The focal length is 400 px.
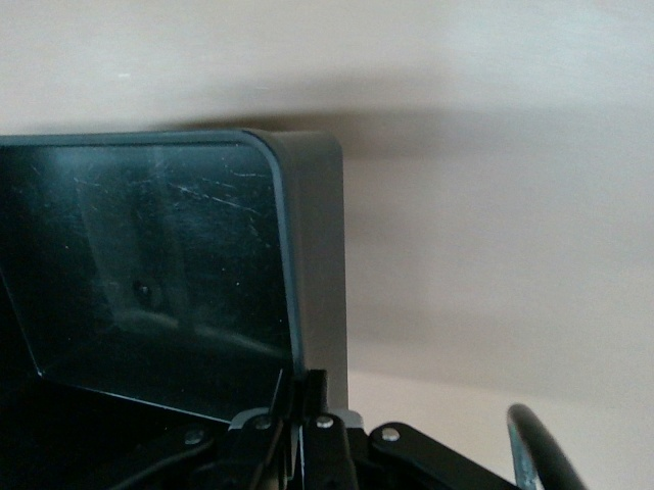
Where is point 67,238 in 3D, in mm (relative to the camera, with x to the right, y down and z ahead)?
(-193, -6, 289)

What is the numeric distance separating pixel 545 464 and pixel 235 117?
316 millimetres

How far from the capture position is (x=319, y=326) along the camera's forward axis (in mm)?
166

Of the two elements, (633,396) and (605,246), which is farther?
(633,396)

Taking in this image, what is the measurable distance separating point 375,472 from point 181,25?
0.346 metres

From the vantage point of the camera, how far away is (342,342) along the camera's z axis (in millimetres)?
207

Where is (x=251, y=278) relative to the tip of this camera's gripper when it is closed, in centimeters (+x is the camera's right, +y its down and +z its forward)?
(-3.7, -4.0, 8.1)

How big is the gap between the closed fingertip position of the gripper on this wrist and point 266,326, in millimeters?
97

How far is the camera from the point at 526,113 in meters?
0.285

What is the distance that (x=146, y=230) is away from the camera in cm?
26.1

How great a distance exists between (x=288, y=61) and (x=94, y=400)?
12.03 inches

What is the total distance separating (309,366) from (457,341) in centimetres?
25.4

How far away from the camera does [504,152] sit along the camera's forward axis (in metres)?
0.299

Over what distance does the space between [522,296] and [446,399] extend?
136mm

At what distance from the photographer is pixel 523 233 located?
1.042 feet

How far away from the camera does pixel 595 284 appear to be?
0.318 m

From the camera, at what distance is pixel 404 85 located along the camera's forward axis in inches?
11.72

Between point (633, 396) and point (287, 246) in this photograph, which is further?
point (633, 396)

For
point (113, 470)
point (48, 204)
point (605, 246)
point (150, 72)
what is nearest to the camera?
point (113, 470)

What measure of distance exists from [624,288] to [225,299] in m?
0.309

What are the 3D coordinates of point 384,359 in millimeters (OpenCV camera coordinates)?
(56, 115, 400)

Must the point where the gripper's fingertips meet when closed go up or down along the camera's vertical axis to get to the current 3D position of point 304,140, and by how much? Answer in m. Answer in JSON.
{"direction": "up", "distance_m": 0.102}

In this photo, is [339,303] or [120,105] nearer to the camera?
[339,303]

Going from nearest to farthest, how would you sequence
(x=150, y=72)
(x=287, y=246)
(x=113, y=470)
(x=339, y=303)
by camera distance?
(x=113, y=470)
(x=287, y=246)
(x=339, y=303)
(x=150, y=72)

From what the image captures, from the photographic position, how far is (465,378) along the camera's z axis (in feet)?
1.256

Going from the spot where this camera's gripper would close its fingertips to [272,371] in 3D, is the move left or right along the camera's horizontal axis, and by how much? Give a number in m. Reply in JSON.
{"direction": "left", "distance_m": 0.028}

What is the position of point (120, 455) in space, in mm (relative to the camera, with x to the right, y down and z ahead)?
(-140, 140, 261)
